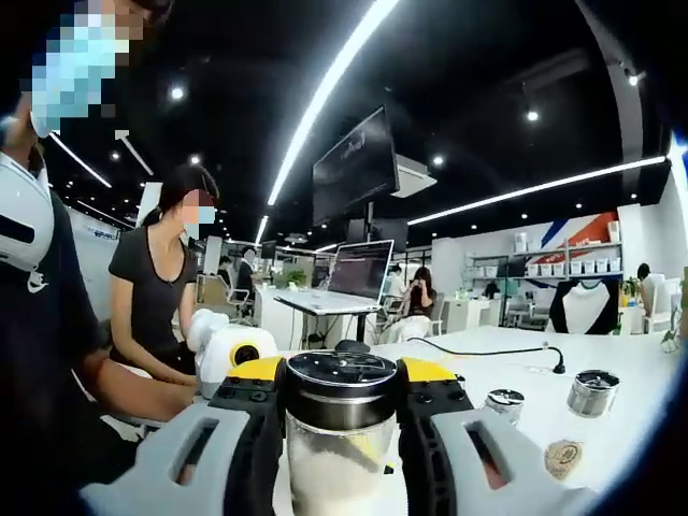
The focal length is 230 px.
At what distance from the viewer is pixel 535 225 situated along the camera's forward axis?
3.683 m

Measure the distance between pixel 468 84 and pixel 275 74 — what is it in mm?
2114

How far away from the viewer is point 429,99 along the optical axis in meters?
2.019

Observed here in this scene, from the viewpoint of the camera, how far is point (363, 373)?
0.090 meters

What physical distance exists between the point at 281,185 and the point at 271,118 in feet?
4.667

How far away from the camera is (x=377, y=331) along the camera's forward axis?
2.183 meters

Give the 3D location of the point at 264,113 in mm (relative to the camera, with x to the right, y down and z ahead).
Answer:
(-1026, -1936, 2489)

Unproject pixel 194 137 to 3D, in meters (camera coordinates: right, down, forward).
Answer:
(-2.452, -2.006, 2.808)

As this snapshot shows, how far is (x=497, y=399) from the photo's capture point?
5.86 inches

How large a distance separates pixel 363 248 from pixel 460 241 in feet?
17.390

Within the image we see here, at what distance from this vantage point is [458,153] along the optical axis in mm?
2847

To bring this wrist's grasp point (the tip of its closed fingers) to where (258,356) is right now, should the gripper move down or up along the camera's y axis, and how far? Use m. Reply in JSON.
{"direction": "down", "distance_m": 0.026}

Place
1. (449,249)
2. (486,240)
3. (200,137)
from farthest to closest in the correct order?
1. (449,249)
2. (486,240)
3. (200,137)

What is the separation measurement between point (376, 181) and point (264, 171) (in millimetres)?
3874

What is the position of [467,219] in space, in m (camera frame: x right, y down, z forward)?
(3.104, -0.930, 4.964)

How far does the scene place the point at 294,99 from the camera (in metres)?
2.255

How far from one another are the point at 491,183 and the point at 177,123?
5419 millimetres

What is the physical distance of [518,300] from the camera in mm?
3444

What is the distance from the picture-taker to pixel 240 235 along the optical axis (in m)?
6.532

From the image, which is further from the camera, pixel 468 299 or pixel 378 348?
pixel 468 299

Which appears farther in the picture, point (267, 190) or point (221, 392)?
point (267, 190)

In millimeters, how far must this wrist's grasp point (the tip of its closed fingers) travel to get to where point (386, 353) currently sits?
534

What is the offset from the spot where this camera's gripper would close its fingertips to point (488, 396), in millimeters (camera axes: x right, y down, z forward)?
(136, 84, 33)

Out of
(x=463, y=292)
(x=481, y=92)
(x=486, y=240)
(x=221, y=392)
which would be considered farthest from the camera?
(x=486, y=240)

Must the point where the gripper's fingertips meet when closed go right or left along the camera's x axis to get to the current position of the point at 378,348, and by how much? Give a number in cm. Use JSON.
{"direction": "right", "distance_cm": 10.2}

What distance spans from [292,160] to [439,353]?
299.7 centimetres

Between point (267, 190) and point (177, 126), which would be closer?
point (177, 126)
